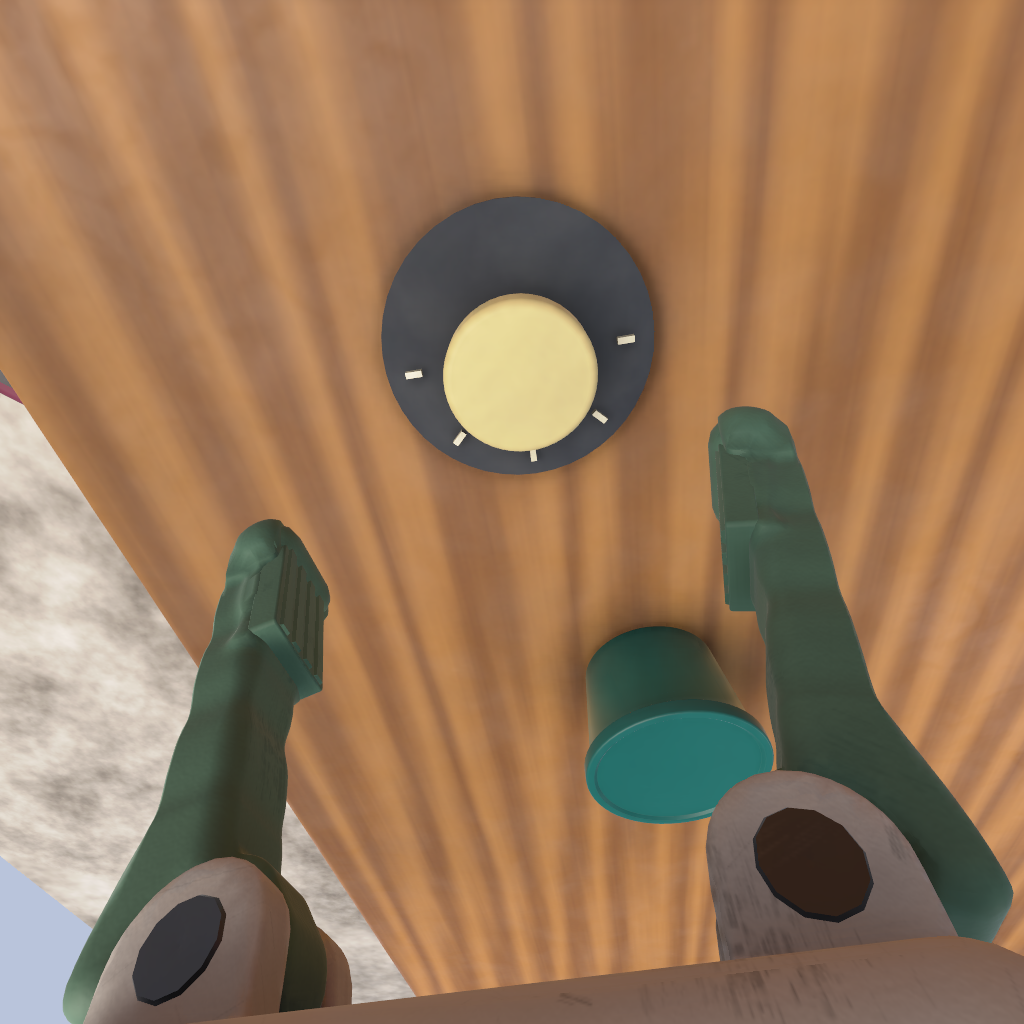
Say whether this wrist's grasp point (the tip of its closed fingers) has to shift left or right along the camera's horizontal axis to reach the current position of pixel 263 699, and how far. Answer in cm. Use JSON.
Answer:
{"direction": "left", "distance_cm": 4.3}

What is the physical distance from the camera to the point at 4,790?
179.7 centimetres

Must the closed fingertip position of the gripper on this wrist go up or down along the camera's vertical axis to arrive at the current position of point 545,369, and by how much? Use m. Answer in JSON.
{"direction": "up", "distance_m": 0.060}

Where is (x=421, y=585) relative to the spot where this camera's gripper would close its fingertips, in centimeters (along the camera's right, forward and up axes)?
(-5.7, 21.6, -4.8)

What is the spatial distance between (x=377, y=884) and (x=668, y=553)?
48.3cm

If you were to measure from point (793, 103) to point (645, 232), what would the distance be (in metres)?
0.073

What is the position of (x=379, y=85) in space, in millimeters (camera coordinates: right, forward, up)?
(-54, 217, 173)

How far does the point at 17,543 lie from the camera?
1284 mm

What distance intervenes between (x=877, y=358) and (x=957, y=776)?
42.0 cm

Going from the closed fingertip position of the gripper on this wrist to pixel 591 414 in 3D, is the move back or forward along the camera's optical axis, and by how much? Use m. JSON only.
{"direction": "forward", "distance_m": 0.141}

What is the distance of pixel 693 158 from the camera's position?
0.760 ft

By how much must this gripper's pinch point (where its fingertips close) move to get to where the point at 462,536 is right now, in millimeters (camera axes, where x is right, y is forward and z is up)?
(-29, 196, -15)

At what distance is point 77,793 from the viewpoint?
1812 mm

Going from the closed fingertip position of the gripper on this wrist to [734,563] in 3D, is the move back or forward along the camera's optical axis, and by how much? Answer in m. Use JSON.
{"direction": "back", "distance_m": 0.039}

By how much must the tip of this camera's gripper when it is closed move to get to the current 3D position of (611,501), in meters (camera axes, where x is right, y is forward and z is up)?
(0.062, 0.185, 0.007)

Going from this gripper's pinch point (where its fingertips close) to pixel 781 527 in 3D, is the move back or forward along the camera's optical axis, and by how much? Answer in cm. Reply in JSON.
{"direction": "back", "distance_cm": 4.6}

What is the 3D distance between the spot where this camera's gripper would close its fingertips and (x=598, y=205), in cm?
17.8

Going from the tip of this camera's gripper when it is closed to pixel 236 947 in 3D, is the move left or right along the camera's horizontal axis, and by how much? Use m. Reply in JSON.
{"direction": "left", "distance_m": 0.026}

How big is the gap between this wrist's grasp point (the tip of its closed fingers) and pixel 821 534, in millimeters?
72

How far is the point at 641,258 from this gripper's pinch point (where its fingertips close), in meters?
0.178
